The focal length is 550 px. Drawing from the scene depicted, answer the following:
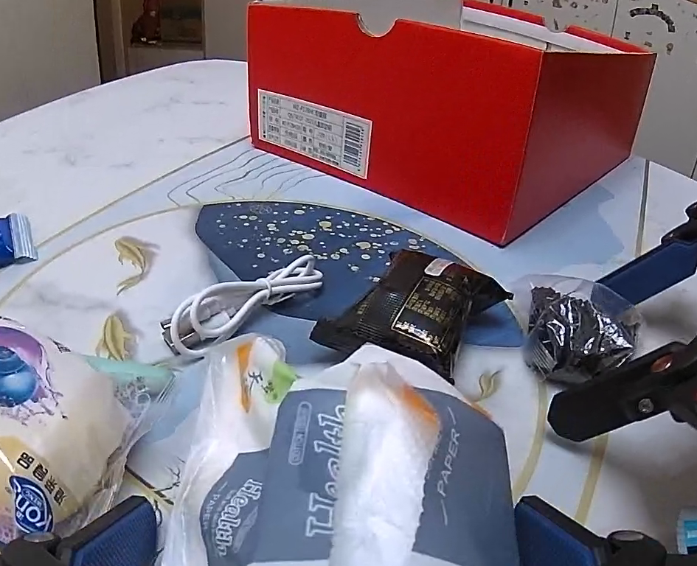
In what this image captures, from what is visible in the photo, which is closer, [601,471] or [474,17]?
[601,471]

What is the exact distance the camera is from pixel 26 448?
0.11 metres

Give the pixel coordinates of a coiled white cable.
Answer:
(244, 307)

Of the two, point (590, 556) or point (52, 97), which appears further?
point (52, 97)

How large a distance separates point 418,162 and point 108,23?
10.185ft

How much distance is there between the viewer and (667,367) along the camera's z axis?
0.13m

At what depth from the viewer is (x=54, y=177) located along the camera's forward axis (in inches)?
13.93

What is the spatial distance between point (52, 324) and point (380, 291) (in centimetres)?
14.3

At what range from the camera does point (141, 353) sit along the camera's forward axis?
207 millimetres

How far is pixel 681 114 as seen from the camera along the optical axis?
1624 millimetres

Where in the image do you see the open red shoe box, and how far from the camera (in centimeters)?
(451, 122), 28.1 centimeters

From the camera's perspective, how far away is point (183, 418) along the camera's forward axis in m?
0.18

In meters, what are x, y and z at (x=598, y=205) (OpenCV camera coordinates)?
(0.175, -0.059, 0.360)

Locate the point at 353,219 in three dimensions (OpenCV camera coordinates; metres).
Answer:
(0.003, -0.035, 0.307)

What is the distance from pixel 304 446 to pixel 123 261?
0.19 metres

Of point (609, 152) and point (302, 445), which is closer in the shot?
point (302, 445)

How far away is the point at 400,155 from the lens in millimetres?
313

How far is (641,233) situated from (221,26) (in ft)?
8.34

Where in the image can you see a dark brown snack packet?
[414, 313]

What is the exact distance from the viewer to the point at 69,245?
27.5cm
